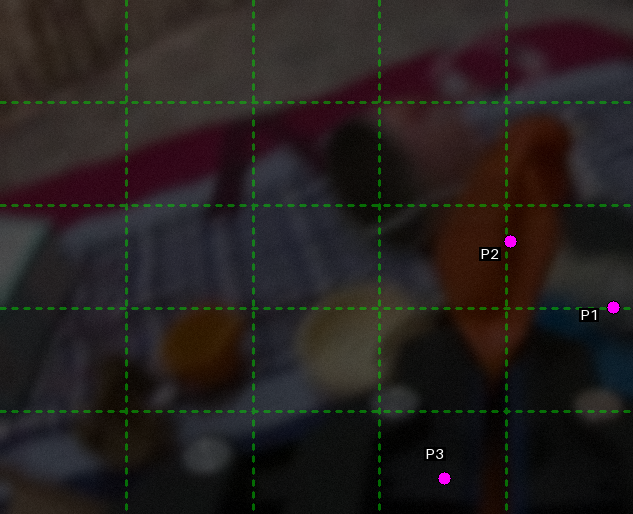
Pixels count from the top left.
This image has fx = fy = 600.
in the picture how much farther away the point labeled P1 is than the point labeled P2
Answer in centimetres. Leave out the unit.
11.5

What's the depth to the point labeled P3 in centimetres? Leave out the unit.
7.2

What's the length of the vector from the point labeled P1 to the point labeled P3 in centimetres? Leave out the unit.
17.1

